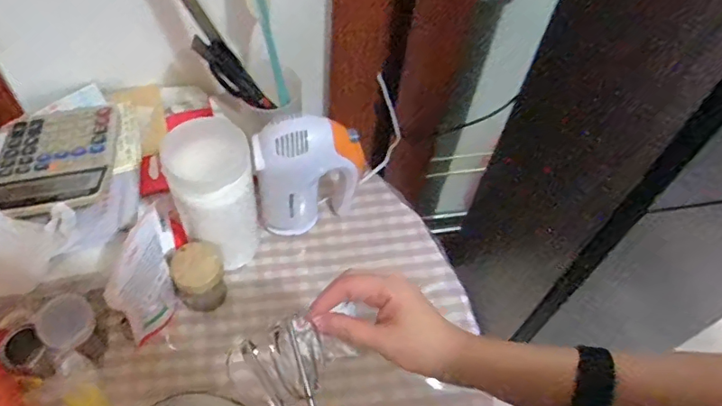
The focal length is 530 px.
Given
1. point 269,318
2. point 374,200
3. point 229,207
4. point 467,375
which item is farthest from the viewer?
point 374,200

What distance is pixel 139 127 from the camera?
72.9 centimetres

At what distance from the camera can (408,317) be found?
418 mm

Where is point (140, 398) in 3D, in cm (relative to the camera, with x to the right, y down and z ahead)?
(-25.5, 22.5, 58.8)

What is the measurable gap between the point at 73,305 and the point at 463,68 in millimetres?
908

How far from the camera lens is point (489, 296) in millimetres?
1473

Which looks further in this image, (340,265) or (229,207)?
(340,265)

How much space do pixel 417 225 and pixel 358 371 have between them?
35.3cm

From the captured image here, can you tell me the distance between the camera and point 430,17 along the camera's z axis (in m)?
1.122

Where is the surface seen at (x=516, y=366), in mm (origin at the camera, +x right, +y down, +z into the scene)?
(113, 122, 418)

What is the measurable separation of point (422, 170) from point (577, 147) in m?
0.364

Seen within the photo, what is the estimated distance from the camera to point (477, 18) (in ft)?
3.549

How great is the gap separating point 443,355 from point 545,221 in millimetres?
956

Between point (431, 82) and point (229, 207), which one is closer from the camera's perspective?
point (229, 207)

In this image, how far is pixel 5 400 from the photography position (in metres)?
0.480

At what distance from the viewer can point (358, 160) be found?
2.153ft

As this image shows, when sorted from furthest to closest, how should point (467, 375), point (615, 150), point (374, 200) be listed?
1. point (615, 150)
2. point (374, 200)
3. point (467, 375)

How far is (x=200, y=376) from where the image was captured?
2.014ft

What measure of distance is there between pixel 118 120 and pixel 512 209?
36.61 inches

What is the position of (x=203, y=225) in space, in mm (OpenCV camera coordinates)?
(-185, 26, 604)

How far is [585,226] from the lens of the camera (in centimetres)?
125.1

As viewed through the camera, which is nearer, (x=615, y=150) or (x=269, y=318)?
(x=269, y=318)

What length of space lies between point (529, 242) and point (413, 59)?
0.523m
